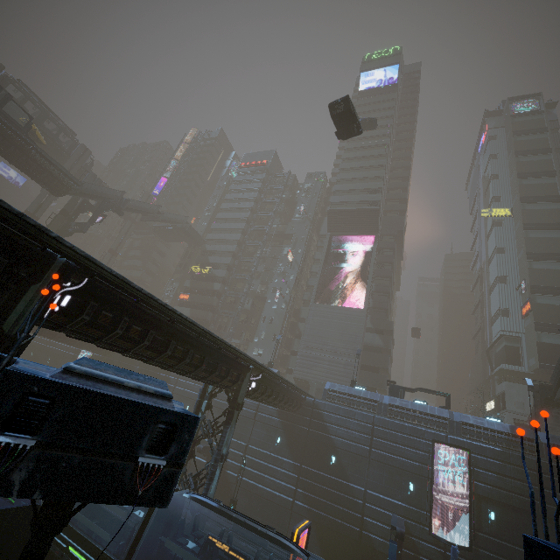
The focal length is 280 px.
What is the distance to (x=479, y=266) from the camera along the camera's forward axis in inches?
2375

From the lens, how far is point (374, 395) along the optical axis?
92.9ft

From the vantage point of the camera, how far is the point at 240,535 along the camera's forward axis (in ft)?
75.8

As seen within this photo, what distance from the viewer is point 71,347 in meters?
45.8

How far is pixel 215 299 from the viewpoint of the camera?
53375 mm

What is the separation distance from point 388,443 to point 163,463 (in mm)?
26947

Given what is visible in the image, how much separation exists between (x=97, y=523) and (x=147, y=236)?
7010cm

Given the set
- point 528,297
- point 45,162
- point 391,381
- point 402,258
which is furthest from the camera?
point 402,258

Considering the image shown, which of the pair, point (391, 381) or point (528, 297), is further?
point (528, 297)

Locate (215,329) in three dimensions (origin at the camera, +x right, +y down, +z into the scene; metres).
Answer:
(-12.26, 9.42, 53.38)

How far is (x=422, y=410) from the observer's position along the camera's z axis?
26.0 m

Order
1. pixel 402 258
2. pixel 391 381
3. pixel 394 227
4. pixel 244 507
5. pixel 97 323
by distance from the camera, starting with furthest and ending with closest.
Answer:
pixel 402 258, pixel 394 227, pixel 391 381, pixel 244 507, pixel 97 323

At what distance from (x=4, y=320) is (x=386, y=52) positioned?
8749cm

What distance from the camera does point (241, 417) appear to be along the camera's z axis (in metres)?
31.0

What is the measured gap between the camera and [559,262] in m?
43.0

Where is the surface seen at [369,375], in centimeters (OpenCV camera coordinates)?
(1332, 1423, 4159)

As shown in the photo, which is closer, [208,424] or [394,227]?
[208,424]

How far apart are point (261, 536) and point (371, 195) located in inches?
1965

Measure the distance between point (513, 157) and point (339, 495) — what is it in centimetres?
6609

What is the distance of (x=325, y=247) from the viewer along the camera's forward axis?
2056 inches

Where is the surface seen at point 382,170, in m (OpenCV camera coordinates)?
(19.35, -20.66, 52.69)

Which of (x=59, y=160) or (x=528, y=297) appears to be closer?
(x=528, y=297)

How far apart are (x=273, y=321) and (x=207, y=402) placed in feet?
100.0
